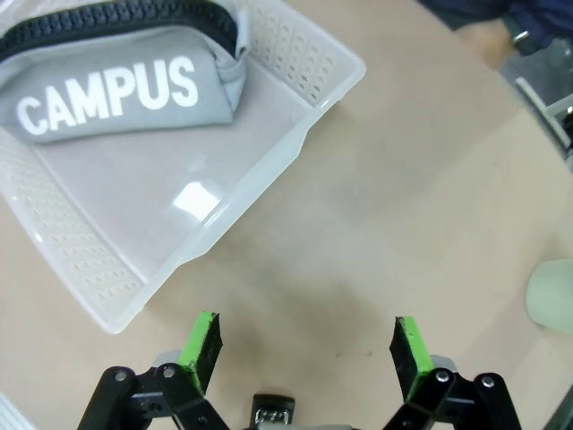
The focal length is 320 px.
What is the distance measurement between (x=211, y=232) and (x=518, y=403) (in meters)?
0.355

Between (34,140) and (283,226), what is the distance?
22.2 cm

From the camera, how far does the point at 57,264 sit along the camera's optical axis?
15.0 centimetres

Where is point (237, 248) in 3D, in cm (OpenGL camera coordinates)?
(-3.6, -2.0, -23.3)

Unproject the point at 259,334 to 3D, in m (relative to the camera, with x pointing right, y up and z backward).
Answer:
(-0.021, -0.084, -0.230)

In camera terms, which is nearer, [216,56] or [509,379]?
[216,56]

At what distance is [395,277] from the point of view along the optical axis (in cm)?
24.2

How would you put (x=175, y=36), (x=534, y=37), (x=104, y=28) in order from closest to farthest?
(x=104, y=28) → (x=175, y=36) → (x=534, y=37)

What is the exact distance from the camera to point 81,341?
0.217m

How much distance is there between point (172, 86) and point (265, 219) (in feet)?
0.384

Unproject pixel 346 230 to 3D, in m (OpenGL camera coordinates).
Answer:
(0.044, -0.007, -0.241)

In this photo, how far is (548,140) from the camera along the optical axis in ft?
0.885

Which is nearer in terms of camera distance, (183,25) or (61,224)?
(183,25)

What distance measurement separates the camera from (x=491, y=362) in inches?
9.61

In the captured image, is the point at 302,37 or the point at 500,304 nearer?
the point at 302,37

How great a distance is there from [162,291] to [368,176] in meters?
0.180

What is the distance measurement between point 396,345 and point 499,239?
196mm

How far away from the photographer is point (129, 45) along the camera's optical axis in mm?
169

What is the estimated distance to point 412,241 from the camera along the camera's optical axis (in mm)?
245

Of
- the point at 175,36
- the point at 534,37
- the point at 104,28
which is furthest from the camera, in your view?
the point at 534,37

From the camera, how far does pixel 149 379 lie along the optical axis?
3.50 inches

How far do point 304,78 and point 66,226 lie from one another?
0.654 ft

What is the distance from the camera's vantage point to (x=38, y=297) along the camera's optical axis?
216 mm
